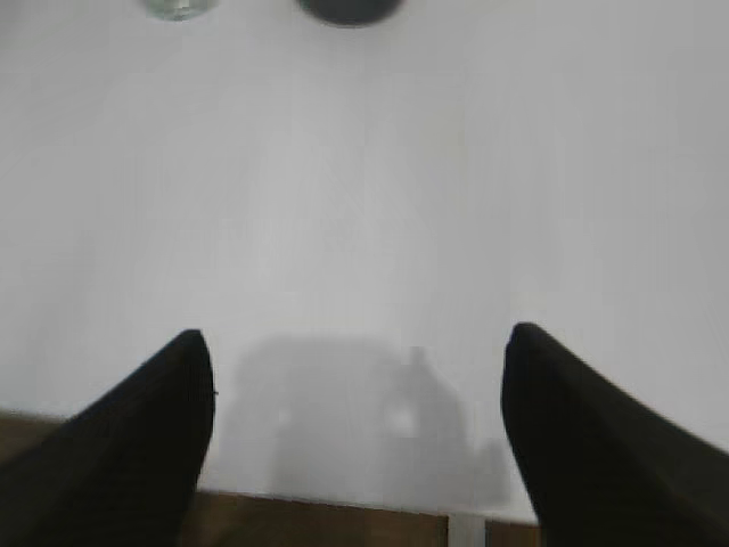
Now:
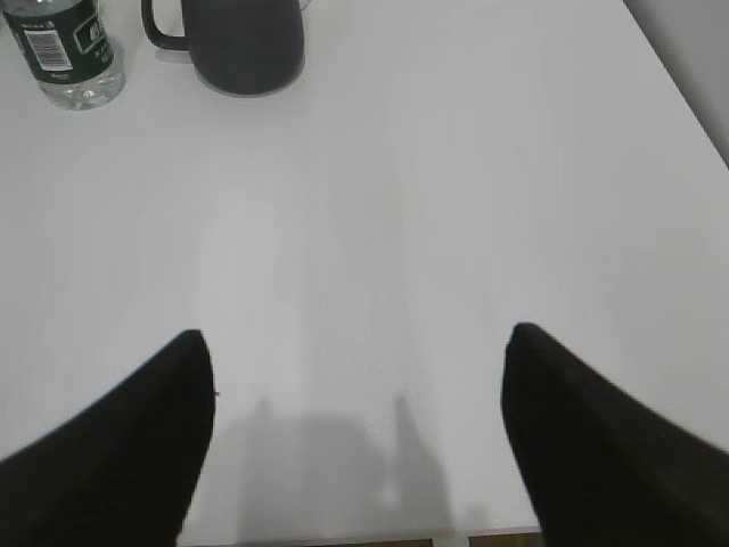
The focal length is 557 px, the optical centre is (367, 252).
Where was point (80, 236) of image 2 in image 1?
[160, 154]
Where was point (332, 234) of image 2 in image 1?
[408, 189]
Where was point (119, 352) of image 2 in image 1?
[185, 277]
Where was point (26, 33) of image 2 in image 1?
out of view
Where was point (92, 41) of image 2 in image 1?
out of view
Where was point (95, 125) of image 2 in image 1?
[185, 39]
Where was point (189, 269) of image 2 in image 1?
[261, 204]
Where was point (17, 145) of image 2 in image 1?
[108, 49]
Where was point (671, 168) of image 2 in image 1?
out of view
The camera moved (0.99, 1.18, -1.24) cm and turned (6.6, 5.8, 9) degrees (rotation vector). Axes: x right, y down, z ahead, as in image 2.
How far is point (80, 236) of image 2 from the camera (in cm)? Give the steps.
Match in image 1: (160, 154)
Lens distortion: small
Corrected for the turn = (160, 154) rotated by (-6.6, -5.8, -9) degrees = (87, 255)
Disparity in y = 255 - 236 = 19 px
Pixels from centre = 255 - 252 = 3 px
Depth = (focal length · move down - pixels from centre · move ahead) / disparity = (557 · 1.18 - 3 · (-1.24)) / 19 = (657.26 - (-3.72)) / 19 = 660.98 / 19 = 34.8 cm
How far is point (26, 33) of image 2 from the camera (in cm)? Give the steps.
Match in image 1: out of view, so can't triangulate
Estimated depth ≈ 34.6 cm
